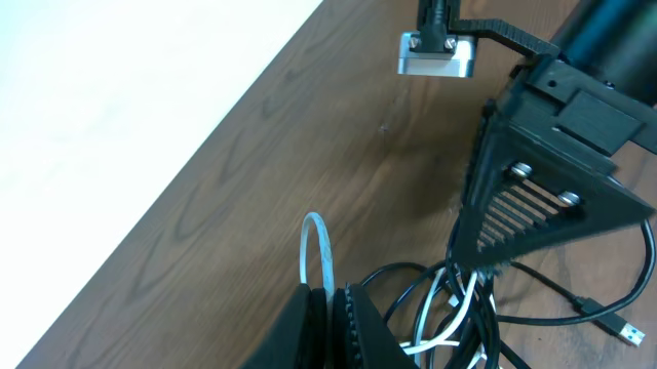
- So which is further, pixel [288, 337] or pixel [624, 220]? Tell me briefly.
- Pixel [624, 220] is further away.
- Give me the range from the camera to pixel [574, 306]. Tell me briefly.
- 27.3 cm.
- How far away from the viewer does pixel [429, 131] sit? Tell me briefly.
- Close to 42.7 cm.
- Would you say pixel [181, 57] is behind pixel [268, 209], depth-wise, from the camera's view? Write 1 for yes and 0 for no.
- 1
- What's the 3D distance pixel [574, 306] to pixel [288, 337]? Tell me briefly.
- ~30.4 cm
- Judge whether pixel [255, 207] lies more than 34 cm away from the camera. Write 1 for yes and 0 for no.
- 1
